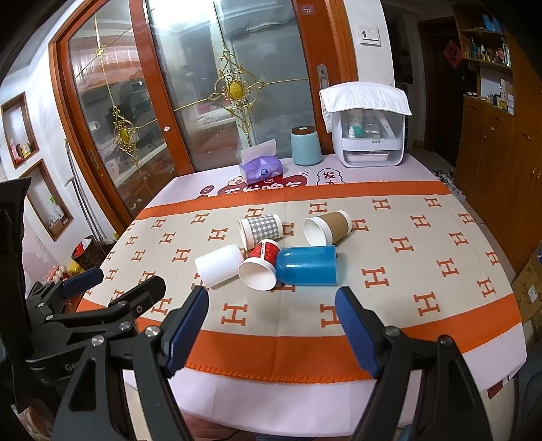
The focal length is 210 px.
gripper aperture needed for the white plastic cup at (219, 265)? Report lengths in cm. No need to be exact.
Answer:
6 centimetres
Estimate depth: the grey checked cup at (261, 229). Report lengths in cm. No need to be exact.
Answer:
42 centimetres
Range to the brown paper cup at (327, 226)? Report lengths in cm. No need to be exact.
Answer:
38 centimetres
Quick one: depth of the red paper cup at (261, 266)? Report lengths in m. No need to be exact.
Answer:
0.34 metres
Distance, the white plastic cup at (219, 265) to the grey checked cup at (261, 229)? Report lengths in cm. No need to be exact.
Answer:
11 centimetres
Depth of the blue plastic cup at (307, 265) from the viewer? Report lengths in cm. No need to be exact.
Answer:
33 centimetres
